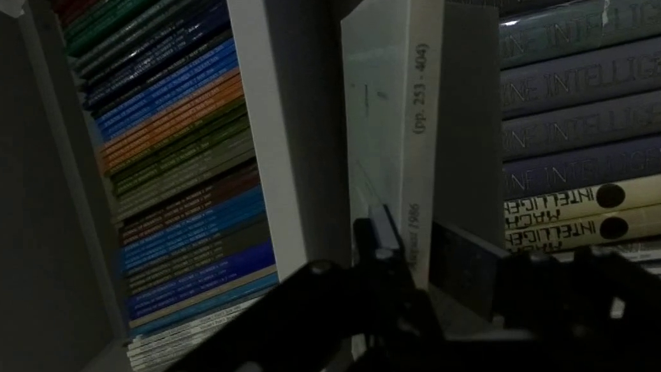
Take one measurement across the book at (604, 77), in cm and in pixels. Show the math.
True size ≈ 4.1 cm
Endpoints: (599, 50), (609, 98)
Size in the image = √((609 - 599)² + (98 - 50)²) = 49 px
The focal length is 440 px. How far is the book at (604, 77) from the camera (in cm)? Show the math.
Distance = focal length × true size / size in the image = 440 × 4.1 / 49 = 36.8 cm
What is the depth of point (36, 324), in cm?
57.5
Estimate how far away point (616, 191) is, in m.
0.394
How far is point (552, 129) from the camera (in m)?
0.389
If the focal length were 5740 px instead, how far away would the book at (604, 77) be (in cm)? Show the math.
Distance = focal length × true size / size in the image = 5740 × 4.1 / 49 = 480.3 cm
